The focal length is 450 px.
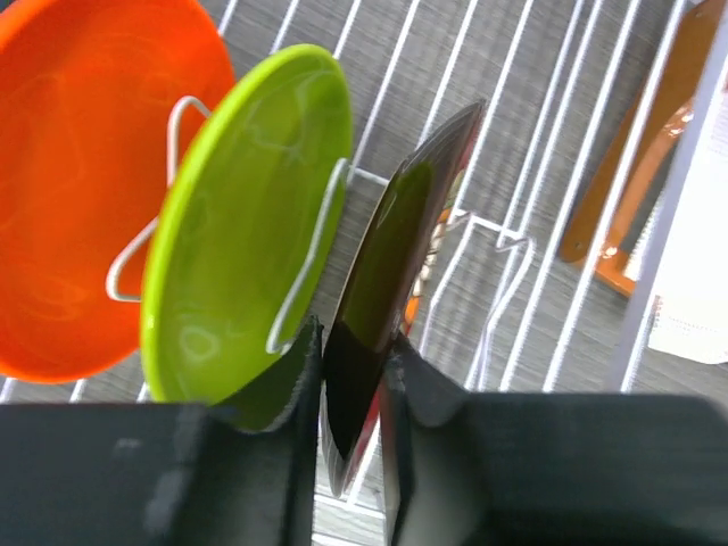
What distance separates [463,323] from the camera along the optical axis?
27.2 centimetres

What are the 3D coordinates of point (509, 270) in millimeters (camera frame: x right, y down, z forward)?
(89, -3, 276)

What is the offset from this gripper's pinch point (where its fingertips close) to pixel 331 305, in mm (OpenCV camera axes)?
(-16, -1, 110)

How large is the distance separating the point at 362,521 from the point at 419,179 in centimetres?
22.1

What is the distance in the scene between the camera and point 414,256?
4.39 inches

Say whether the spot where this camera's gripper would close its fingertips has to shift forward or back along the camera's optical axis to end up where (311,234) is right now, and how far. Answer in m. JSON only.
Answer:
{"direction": "forward", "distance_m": 0.061}

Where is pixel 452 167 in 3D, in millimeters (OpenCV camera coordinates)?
(23, -28, 116)

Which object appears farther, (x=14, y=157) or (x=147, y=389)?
(x=147, y=389)

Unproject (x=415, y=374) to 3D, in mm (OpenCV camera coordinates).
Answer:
(11, 21, 95)

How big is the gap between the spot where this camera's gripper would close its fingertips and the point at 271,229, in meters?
0.053

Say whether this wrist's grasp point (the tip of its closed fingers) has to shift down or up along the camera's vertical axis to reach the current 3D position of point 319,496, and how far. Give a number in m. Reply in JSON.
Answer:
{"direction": "down", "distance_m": 0.026}

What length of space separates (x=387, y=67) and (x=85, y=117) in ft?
0.564

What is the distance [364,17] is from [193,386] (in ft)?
0.734

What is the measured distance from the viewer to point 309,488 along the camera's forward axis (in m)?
0.075

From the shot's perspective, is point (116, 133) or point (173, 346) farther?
point (116, 133)

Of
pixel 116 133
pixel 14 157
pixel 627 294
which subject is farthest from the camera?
pixel 627 294

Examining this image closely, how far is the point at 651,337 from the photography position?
25.5cm

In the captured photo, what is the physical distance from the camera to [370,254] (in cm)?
13.2

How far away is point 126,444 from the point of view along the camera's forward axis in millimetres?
33

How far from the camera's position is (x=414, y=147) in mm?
264

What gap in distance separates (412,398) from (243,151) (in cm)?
9.2

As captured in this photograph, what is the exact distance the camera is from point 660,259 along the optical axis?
0.533ft

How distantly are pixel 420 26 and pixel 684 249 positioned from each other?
0.663 feet

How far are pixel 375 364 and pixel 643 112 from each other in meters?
0.243

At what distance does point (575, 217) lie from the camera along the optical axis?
27.8 cm

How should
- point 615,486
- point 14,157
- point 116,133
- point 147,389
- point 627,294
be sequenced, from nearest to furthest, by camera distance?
point 615,486 < point 14,157 < point 116,133 < point 147,389 < point 627,294
